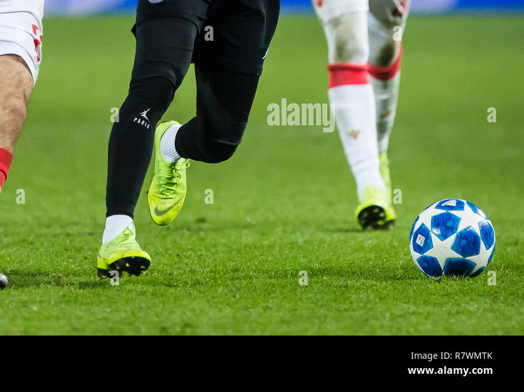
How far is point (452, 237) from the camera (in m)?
8.070
